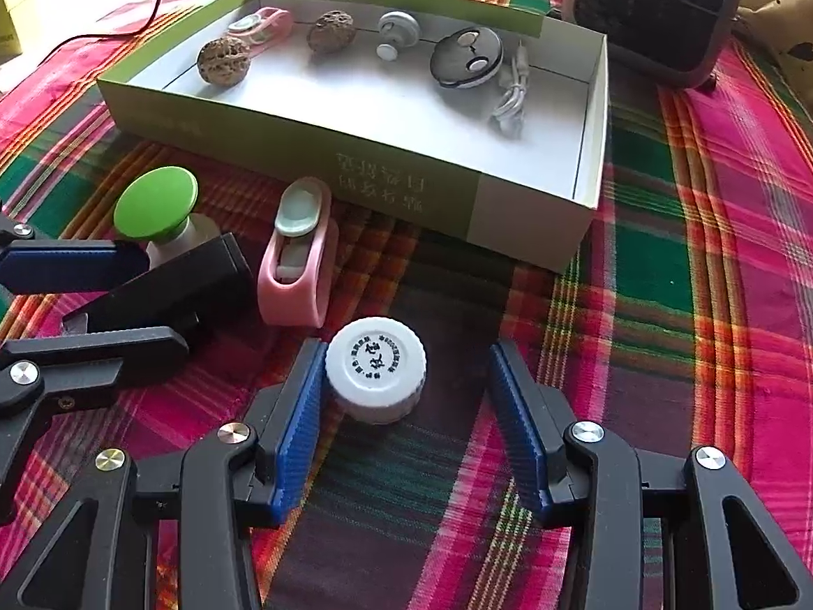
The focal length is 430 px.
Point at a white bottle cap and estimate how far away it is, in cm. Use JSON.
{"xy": [375, 361], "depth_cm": 10.9}
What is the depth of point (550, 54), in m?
0.224
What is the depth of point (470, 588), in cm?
8.7
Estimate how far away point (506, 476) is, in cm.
10.7
